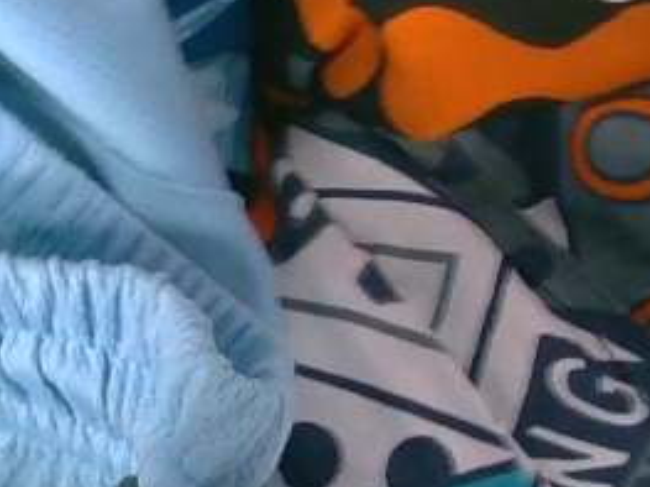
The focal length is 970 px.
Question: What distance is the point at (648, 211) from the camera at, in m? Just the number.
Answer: 0.170

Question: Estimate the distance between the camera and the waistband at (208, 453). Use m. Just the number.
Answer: 0.121

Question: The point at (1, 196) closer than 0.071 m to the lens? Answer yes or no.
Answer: No.

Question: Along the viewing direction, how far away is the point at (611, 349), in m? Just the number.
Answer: 0.167

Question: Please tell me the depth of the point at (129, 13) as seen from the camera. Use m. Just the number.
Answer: 0.150

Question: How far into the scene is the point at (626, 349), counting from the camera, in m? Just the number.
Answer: 0.167

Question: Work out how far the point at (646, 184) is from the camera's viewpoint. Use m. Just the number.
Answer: 0.169

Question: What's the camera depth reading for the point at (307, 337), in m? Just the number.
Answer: 0.169

